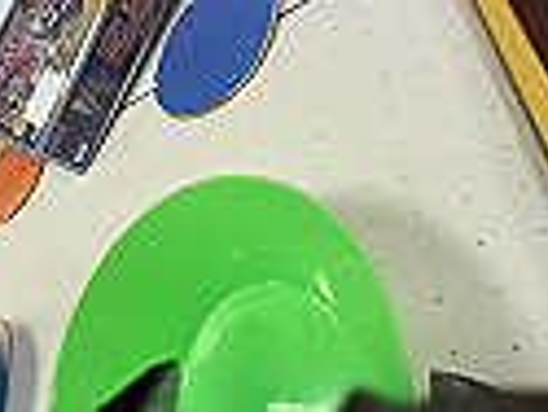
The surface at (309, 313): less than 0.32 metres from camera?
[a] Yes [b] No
[a]
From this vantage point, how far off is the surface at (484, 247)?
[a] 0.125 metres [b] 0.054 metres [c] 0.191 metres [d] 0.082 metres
[c]
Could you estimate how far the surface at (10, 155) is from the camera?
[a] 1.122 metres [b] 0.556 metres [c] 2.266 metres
[b]
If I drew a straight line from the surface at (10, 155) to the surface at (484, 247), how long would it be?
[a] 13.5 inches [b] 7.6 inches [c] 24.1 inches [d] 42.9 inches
[c]
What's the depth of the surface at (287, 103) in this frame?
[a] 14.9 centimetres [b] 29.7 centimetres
[b]
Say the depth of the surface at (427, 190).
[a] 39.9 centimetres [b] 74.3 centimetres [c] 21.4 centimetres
[c]
